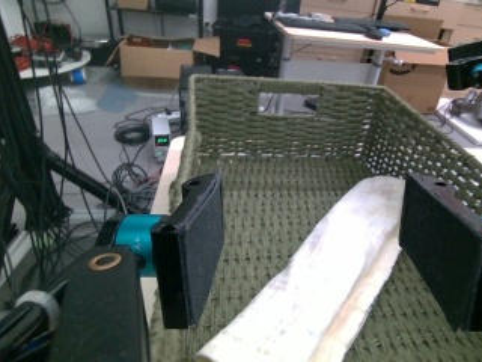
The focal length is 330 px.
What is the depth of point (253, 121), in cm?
44.3
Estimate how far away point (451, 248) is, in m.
0.079
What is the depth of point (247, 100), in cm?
42.4
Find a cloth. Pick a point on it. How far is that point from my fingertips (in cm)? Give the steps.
Where the fingertips would meet: at (309, 202), depth: about 11.4 cm
Cloth: at (332, 264), depth: about 28.5 cm
Forward = object depth - fingertip depth = 28.5 - 11.4 = 17.1 cm
Right of the fingertips: about 3.4 cm
Down from the fingertips: about 6.5 cm
Distance = sqrt(forward^2 + right^2 + down^2) = sqrt(17.1^2 + 3.4^2 + 6.5^2) = 18.6 cm
